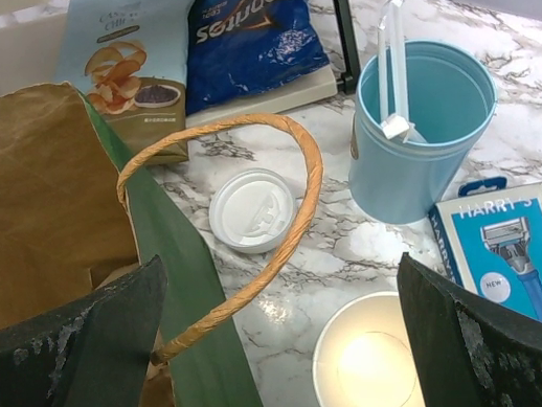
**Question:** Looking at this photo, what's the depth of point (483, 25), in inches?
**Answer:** In this image, the depth of point (483, 25) is roughly 21.0 inches.

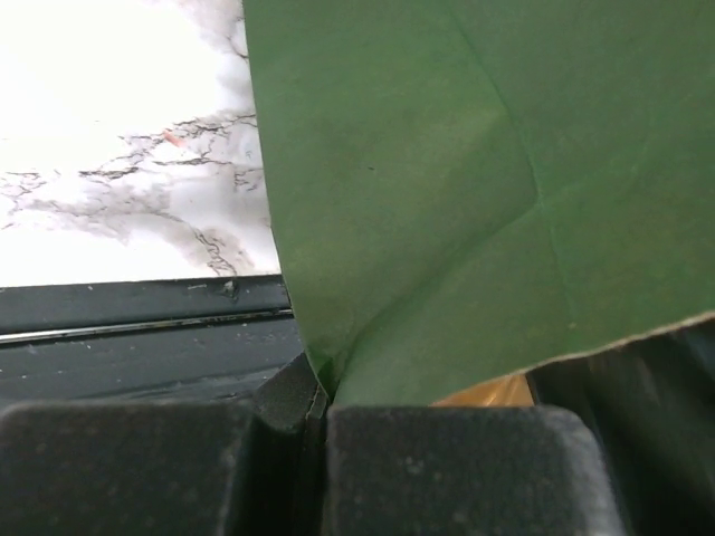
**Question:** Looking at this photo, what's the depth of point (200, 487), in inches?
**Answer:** In this image, the depth of point (200, 487) is roughly 1.3 inches.

